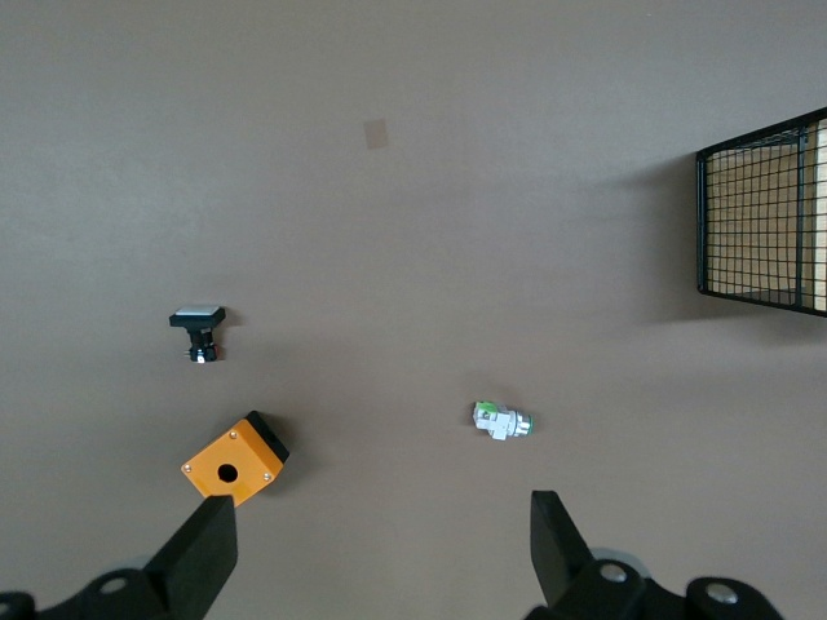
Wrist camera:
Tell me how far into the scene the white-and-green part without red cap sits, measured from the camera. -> Roughly 21.9 in from the viewpoint.
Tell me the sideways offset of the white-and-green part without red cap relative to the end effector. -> It's 4.2 in right.
